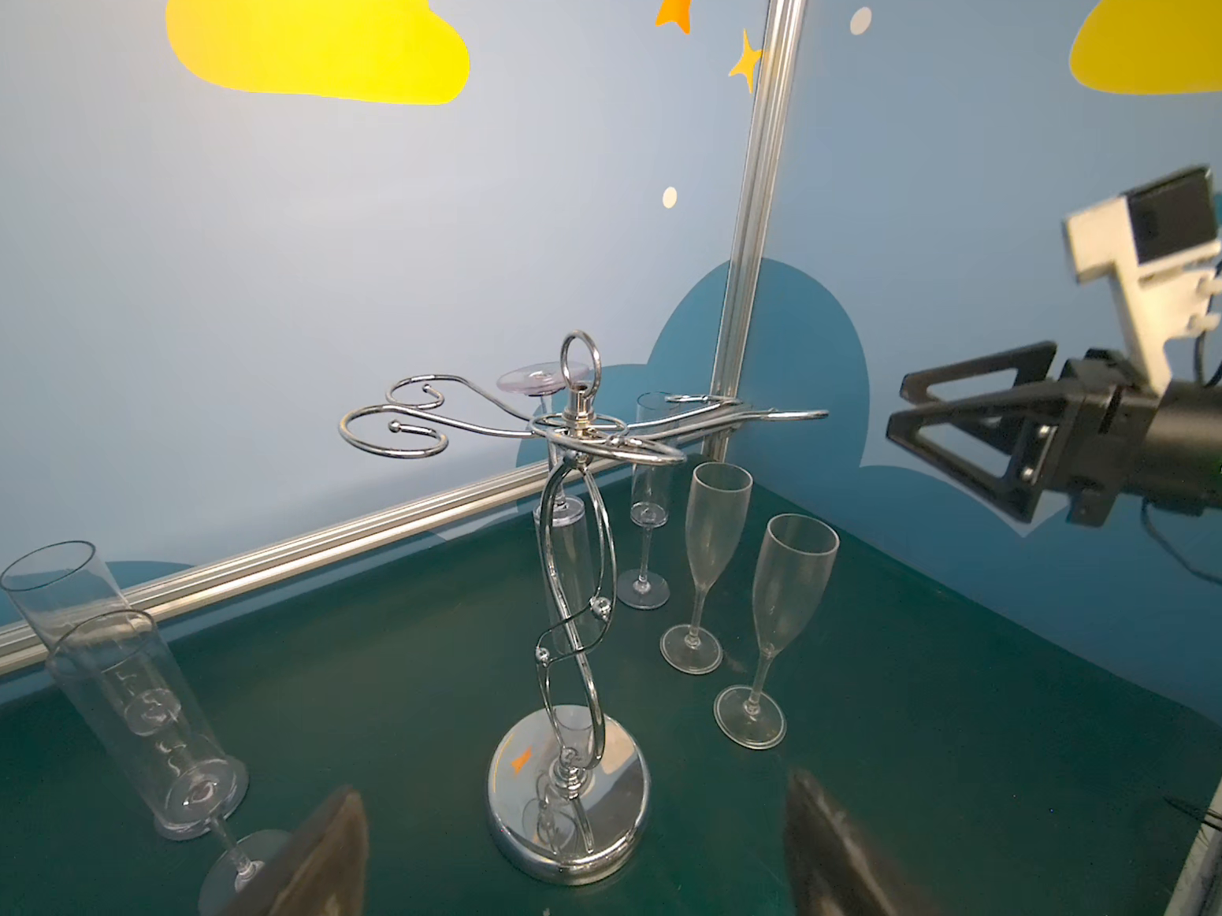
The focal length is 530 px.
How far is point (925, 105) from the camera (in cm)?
61.2
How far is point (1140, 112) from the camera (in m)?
0.485
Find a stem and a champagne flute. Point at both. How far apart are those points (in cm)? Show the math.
Stem: pixel (761, 676), depth ≈ 50.1 cm
Champagne flute: pixel (797, 552), depth ≈ 40.0 cm
Offset in the image plane ≈ 11.9 cm
Depth offset = 50.1 - 40.0 = 10.1 cm
Total distance = sqrt(offset in the image plane^2 + depth offset^2) = sqrt(11.9^2 + 10.1^2) = 15.6 cm
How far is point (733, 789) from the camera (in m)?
0.465
